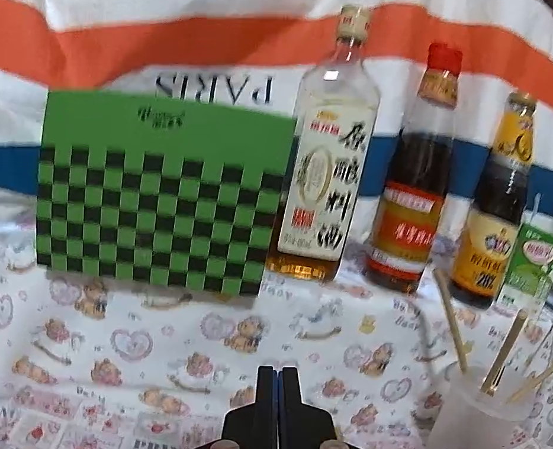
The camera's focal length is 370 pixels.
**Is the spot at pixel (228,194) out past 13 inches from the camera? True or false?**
False

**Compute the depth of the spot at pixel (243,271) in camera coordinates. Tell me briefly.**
The spot at pixel (243,271) sits about 10.0 inches away.

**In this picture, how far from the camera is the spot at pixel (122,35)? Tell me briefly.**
Depth: 10.4 inches.

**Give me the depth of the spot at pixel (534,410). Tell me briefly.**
The depth is 14.3 inches.

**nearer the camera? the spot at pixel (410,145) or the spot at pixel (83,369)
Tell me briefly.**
The spot at pixel (83,369) is closer.

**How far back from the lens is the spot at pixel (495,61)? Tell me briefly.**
Depth: 12.2 inches.

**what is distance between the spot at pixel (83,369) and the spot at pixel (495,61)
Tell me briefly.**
Around 20.0 inches.

